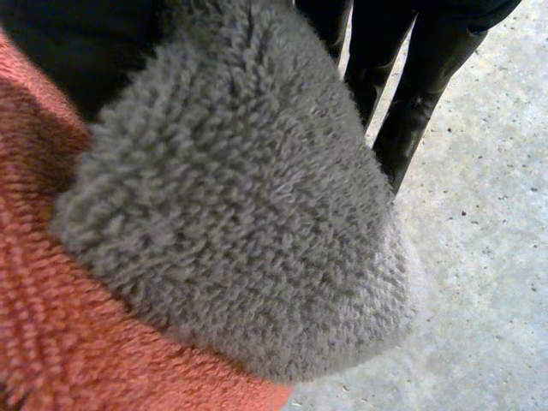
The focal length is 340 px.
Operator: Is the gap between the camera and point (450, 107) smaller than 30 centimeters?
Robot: no
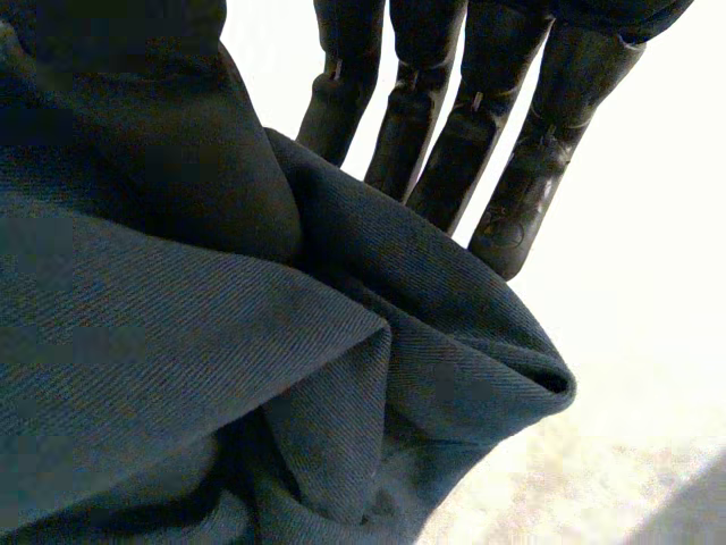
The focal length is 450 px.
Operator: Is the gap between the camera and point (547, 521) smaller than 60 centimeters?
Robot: no
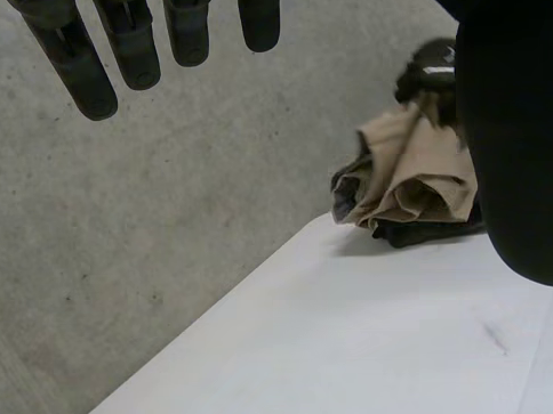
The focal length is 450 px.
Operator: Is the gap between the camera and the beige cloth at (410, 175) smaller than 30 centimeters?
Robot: no
